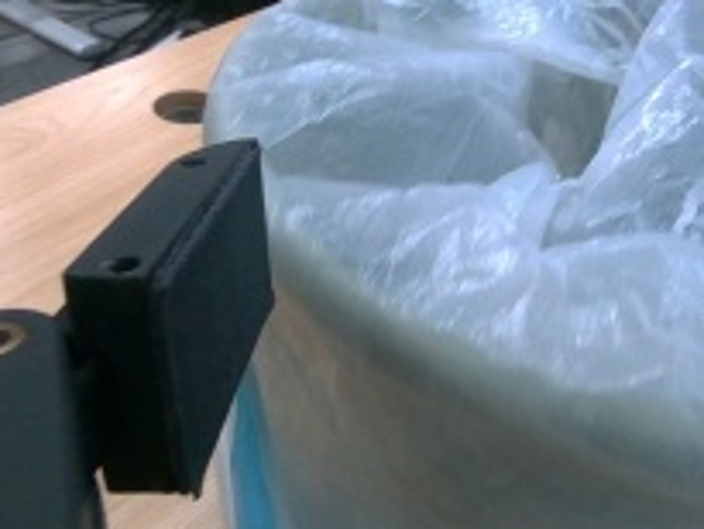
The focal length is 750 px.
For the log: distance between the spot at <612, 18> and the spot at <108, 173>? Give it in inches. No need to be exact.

~13 in

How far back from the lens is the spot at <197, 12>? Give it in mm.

~2047 mm

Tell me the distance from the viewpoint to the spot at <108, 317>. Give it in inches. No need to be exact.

~3 in

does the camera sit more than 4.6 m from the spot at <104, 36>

no

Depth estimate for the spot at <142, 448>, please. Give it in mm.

~83 mm

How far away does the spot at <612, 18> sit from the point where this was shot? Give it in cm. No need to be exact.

~24 cm

